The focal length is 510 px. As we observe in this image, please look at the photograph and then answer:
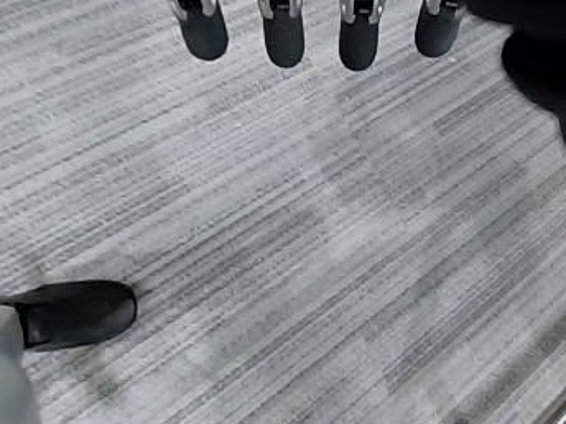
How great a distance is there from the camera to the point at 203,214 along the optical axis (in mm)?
625

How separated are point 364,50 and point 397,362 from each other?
0.579 meters

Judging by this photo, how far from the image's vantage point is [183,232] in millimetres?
619

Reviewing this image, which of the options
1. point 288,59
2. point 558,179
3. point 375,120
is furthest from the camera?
point 558,179

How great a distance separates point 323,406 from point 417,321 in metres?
0.162

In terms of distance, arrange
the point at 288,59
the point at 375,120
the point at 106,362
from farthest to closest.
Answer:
the point at 375,120 > the point at 106,362 > the point at 288,59

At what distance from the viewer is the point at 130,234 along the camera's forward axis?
606 millimetres

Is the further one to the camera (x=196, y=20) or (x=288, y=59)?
(x=288, y=59)

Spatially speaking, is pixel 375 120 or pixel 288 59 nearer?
pixel 288 59

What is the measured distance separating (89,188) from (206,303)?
18.2cm

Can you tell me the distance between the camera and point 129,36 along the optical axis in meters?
0.617

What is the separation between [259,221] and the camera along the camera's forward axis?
2.103ft

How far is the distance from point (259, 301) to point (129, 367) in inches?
6.00

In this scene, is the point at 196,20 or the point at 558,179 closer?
the point at 196,20

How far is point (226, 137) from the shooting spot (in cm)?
63.7

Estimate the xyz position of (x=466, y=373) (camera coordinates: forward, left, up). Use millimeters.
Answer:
(700, -253, -223)

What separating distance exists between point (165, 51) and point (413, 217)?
384mm

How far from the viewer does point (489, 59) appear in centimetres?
74.7

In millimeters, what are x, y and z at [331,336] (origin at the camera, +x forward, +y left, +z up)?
(655, -63, -155)

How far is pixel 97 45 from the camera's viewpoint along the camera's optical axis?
608mm

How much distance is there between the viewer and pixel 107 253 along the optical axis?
60.0 cm

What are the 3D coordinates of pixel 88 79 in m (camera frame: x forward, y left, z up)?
(0.604, 0.216, 0.150)

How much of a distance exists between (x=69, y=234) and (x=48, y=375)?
145 millimetres
